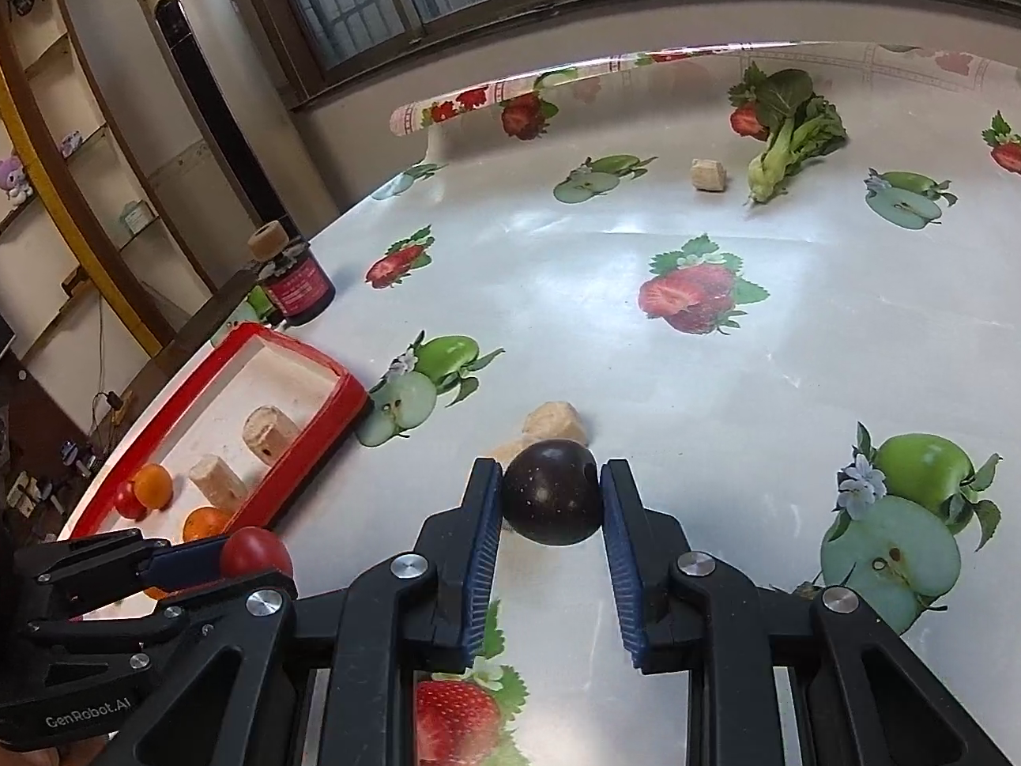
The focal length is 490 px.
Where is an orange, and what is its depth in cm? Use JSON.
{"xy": [150, 483], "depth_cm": 26.3}
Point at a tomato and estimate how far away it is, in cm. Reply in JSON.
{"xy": [251, 551], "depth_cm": 14.8}
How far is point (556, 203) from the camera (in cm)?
40.5
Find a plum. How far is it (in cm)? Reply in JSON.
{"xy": [550, 494], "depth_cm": 11.2}
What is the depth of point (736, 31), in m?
0.909
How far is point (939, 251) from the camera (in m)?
0.228
